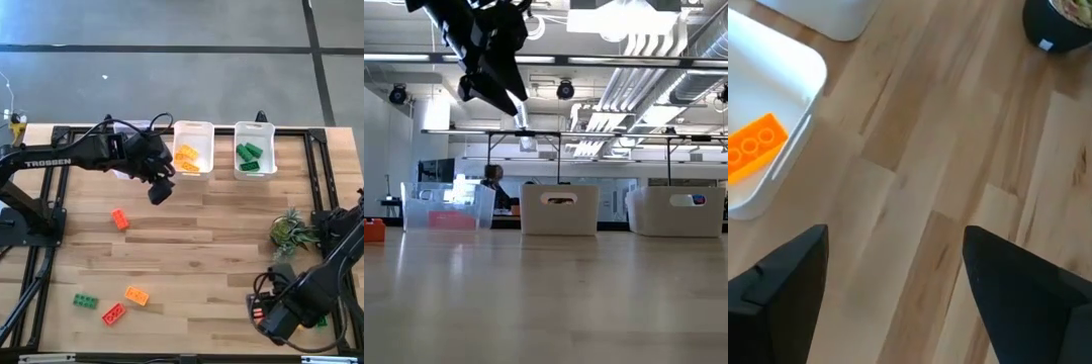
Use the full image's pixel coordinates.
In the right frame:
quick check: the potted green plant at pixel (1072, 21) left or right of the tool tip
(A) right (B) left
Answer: (A)
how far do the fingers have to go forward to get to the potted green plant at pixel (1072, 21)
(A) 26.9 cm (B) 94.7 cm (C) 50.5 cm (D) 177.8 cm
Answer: (A)
